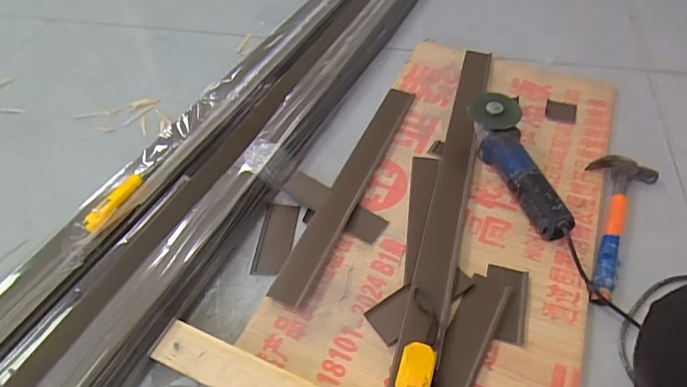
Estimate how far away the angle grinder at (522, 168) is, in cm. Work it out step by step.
Opposite edges: (482, 93), (552, 241)
Real size parallel to the image plane ≈ 28.1 cm
Apparent size = sqrt((552 - 482)^2 + (241 - 93)^2) = 164 px
Focal length ≈ 440 px
Depth = focal length * real size / apparent size = 440 * 28.1 / 164 = 75.4 cm
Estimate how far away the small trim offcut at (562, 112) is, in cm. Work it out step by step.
Opposite edges: (545, 109), (576, 115)
Real size parallel to the image plane ≈ 6.5 cm
Apparent size = sqrt((576 - 545)^2 + (115 - 109)^2) = 32 px
Depth = focal length * real size / apparent size = 440 * 6.5 / 32 = 89.4 cm
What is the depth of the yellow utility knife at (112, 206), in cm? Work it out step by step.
Opposite edges: (139, 174), (85, 229)
Real size parallel to the image plane ≈ 13.9 cm
Apparent size = sqrt((139 - 85)^2 + (229 - 174)^2) = 77 px
Depth = focal length * real size / apparent size = 440 * 13.9 / 77 = 79.4 cm
